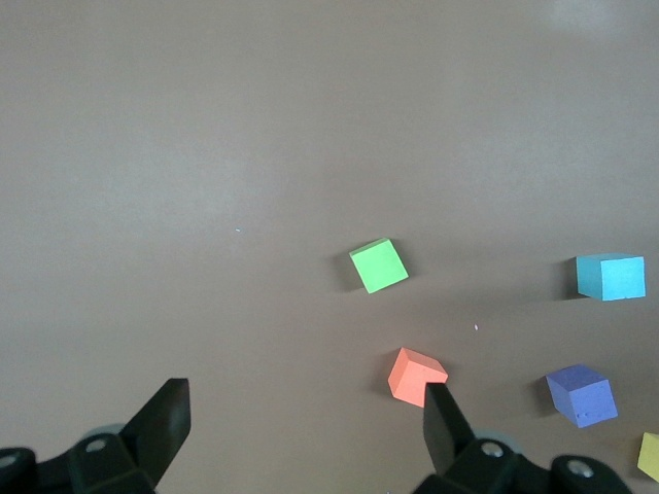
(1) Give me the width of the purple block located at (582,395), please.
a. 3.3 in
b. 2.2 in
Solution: a. 3.3 in
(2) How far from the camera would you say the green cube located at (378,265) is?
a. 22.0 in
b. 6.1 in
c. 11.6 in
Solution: a. 22.0 in
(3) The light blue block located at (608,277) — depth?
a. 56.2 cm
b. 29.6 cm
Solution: a. 56.2 cm
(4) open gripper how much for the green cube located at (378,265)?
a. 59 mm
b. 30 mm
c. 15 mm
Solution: a. 59 mm
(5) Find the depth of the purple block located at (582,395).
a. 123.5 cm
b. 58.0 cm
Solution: b. 58.0 cm
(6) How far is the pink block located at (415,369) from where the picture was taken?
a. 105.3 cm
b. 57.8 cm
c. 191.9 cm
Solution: b. 57.8 cm
